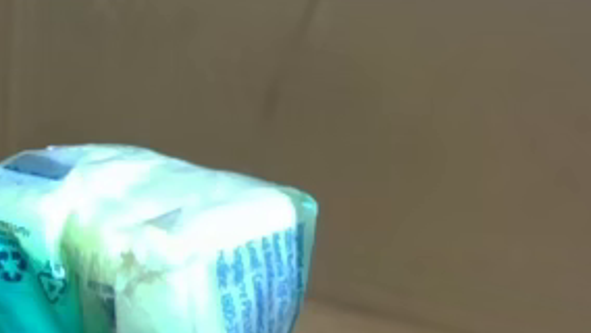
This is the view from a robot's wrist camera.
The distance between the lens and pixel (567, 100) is thirty-seven centimetres.
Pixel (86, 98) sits forty centimetres from the camera.
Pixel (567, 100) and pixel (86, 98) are twenty-seven centimetres apart.
